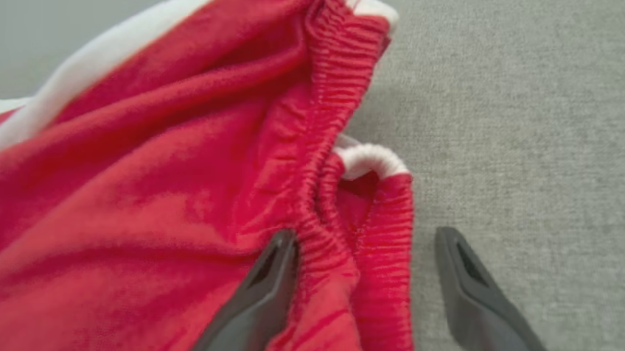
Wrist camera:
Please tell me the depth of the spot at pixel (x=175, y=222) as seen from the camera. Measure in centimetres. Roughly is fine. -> 11
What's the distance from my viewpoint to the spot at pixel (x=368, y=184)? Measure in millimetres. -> 109
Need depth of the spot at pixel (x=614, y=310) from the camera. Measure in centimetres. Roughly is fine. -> 7
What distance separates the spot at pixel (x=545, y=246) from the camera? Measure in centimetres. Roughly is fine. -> 8
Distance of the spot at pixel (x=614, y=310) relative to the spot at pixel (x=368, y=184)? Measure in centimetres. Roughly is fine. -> 7
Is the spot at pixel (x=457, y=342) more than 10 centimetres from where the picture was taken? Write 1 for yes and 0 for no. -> 0
